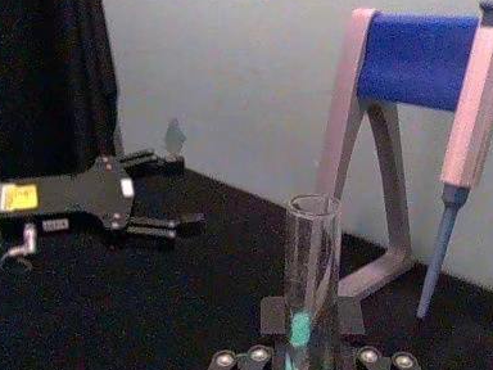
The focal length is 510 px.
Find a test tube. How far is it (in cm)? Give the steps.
Pixel: (313, 221)
Edge pixels: (285, 304), (337, 304)
Size in pixels = 337 − 285 = 52 px
Physical size ≈ 1.5 cm
Distance = focal length × physical size ÷ size in pixels = 510 × 1.5 ÷ 52 = 14.7 cm
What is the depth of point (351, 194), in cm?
62.6
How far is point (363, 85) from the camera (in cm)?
41.6
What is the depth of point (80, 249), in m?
0.59
